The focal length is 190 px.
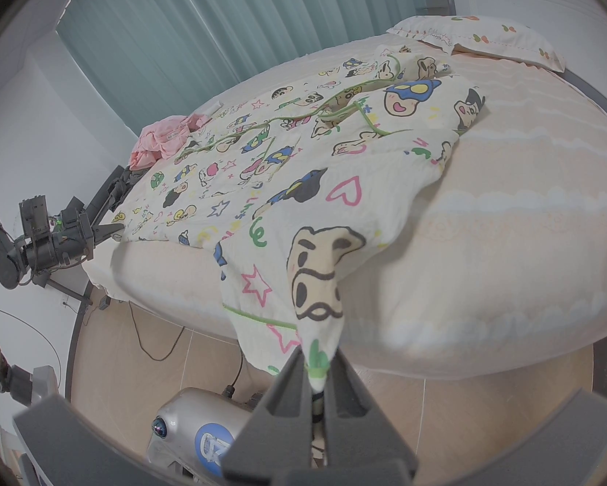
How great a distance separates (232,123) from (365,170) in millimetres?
385

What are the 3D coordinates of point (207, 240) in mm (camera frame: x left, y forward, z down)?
(84, 155, -2)

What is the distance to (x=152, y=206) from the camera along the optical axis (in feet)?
0.930

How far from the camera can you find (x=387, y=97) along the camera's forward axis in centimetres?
13.0

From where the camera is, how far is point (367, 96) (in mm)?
139

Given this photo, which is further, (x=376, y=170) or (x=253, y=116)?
(x=253, y=116)

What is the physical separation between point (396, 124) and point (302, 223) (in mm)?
118

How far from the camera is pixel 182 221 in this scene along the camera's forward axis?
0.613ft

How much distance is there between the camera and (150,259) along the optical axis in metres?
0.209

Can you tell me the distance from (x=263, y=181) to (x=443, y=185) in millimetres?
145

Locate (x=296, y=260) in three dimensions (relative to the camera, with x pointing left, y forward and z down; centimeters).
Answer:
(0.3, 8.0, 0.7)

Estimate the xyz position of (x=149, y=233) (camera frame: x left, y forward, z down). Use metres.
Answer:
(0.222, 0.229, -0.015)

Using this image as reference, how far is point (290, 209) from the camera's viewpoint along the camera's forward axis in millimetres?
111

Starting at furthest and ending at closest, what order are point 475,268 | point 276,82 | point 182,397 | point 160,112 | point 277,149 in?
1. point 160,112
2. point 276,82
3. point 182,397
4. point 277,149
5. point 475,268

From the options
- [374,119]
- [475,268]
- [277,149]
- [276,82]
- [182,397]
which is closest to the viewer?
[475,268]

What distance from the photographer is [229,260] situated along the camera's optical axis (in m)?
0.123

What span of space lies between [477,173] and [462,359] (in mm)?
122

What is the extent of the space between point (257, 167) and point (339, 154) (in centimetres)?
9.9

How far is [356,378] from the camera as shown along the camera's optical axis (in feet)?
0.186

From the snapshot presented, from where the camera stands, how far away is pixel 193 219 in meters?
0.184

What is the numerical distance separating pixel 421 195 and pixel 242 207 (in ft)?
0.447

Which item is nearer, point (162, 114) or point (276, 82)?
point (276, 82)

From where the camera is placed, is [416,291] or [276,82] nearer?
[416,291]
